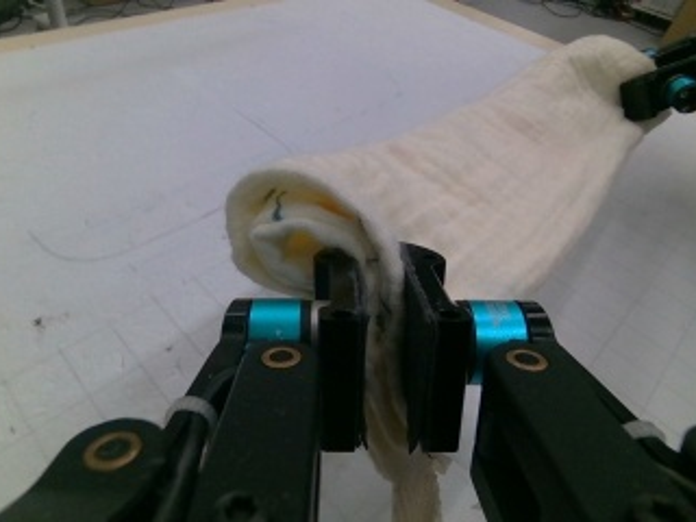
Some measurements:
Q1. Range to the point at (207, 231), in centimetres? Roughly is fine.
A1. 23 centimetres

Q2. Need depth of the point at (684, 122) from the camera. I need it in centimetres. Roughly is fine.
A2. 40 centimetres

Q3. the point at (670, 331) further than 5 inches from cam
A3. yes

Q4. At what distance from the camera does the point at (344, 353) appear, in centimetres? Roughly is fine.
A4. 8 centimetres

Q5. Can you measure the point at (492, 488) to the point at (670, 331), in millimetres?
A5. 202 millimetres

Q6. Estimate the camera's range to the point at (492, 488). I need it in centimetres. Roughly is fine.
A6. 7 centimetres

